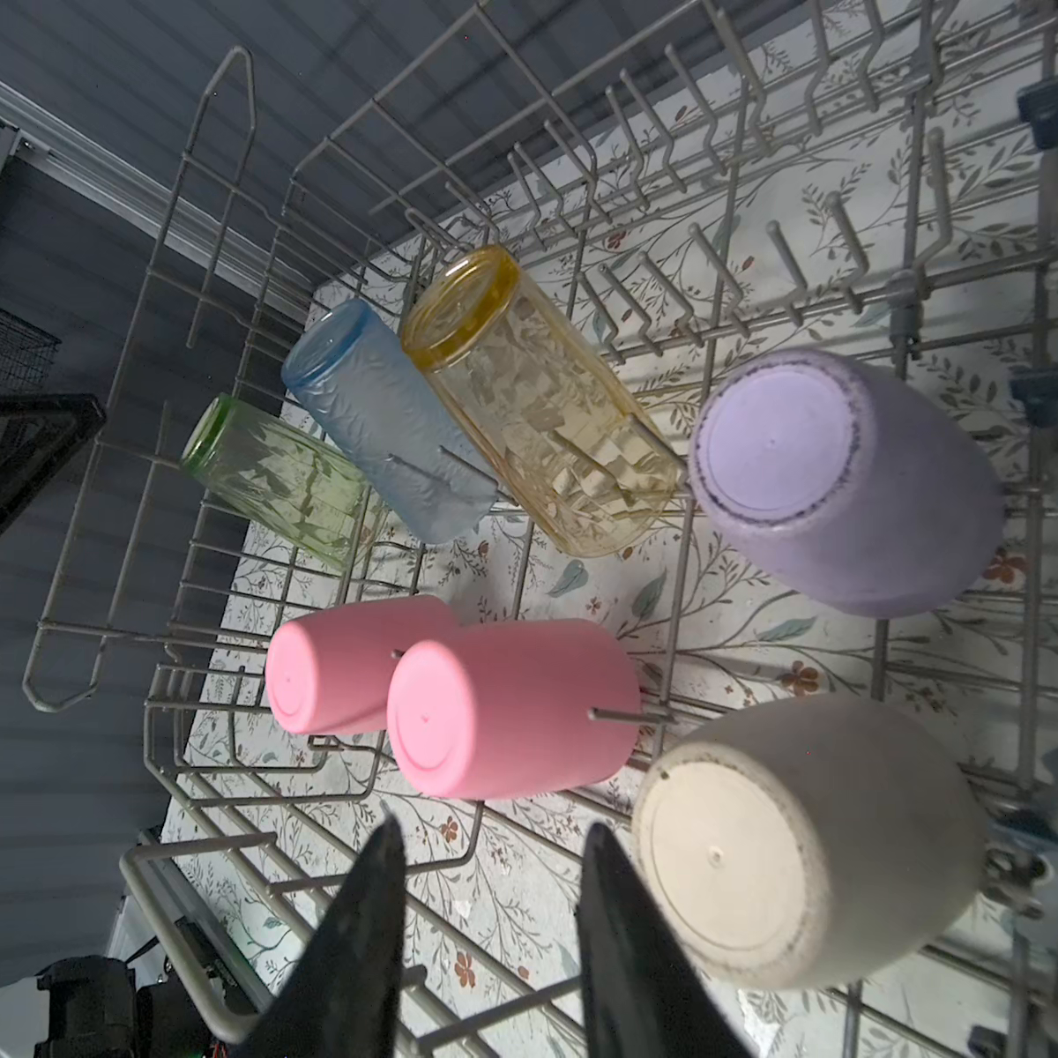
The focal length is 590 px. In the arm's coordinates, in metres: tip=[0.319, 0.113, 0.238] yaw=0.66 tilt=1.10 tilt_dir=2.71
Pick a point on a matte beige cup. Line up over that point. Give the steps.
Matte beige cup: pixel (812, 844)
Going straight down, the gripper lands at: (716, 847)
Error right in the picture: about 0.023 m
Error up in the picture: about 0.001 m
Picture right, in the arm's axes = (cos(yaw), sin(yaw)) = (cos(0.66), sin(0.66)) = (0.790, 0.613)
Picture up, in the arm's axes = (-sin(yaw), cos(yaw)) = (-0.613, 0.790)
Move = error right * picture right + error up * picture up = 0.023 * (0.790, 0.613) + 0.001 * (-0.613, 0.790) = (0.018, 0.015) m
Target = tip + move = (0.319, 0.113) + (0.018, 0.015) = (0.337, 0.128) m
Length of the move = sqrt(0.018^2 + 0.015^2) = 0.023 m
Lined up to begin with (within 0.02 m)? 0.023 >= 0.02, so no
